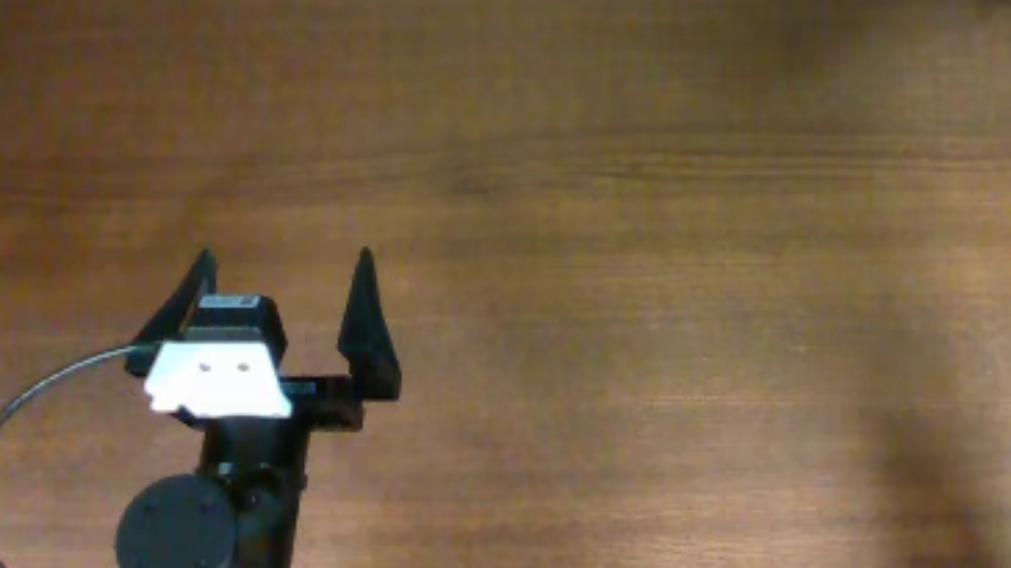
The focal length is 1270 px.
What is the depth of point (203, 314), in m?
0.764
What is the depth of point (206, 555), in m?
0.589
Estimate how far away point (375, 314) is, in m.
0.756
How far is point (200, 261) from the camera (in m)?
0.760
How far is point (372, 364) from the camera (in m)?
0.717
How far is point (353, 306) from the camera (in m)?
0.723
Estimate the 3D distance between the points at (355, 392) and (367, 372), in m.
0.030
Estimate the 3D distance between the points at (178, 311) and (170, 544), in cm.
17.1
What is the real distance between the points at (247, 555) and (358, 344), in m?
0.128
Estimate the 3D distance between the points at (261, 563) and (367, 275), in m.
0.178
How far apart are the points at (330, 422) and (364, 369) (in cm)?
4.0
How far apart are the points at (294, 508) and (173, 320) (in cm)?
13.0
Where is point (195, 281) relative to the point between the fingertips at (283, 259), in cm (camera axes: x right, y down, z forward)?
-4.8, 1.1, -1.6
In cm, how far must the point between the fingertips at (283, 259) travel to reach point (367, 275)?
5.6
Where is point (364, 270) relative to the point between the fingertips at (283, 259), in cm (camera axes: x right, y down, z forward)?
5.3, 0.4, -2.0
